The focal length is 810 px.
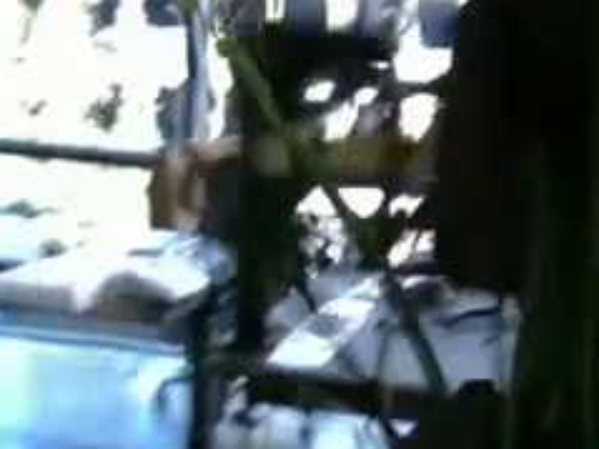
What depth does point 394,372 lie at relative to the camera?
99.5 cm

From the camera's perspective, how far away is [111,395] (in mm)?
3473

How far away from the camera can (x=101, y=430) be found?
10.426 feet

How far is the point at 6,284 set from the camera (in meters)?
2.095

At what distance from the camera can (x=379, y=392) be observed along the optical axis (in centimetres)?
97.0

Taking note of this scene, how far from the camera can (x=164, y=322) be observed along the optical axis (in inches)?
81.93

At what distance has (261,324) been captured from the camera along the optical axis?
1131mm
